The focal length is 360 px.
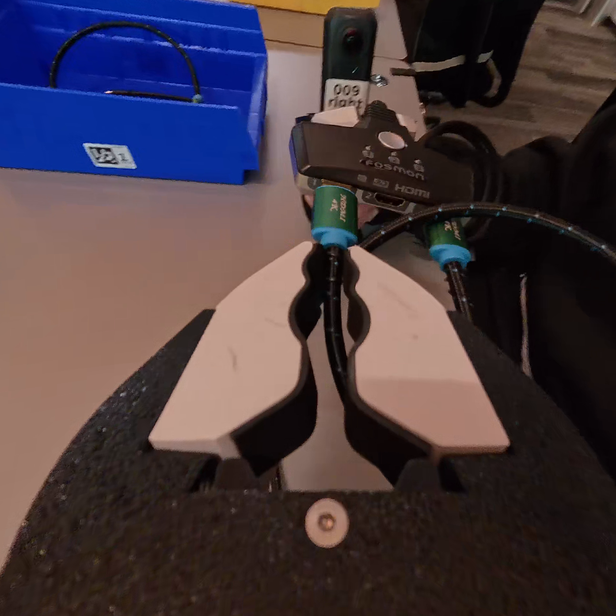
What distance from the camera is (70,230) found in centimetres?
35.7

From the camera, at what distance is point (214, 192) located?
15.68 inches

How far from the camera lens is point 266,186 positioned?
0.410 meters

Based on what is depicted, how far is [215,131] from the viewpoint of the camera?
33.3 centimetres

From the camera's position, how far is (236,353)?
83mm

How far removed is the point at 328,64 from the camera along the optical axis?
292 millimetres

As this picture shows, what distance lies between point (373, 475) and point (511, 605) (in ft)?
0.824

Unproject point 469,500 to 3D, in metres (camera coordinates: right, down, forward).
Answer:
(0.024, 0.028, 0.053)

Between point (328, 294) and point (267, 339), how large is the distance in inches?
2.07

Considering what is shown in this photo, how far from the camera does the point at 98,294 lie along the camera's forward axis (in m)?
0.328

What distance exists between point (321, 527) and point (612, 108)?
468 millimetres

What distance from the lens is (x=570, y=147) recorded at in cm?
35.4

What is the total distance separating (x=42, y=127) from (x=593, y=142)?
0.535 meters

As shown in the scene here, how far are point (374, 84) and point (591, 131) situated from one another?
0.329 meters

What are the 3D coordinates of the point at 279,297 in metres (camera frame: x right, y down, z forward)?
(-0.007, -0.004, 0.098)

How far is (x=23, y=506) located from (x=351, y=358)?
0.283 meters

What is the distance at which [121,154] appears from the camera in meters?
0.363

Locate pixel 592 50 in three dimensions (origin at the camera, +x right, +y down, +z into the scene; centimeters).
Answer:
(215.5, -195.9, 239.6)
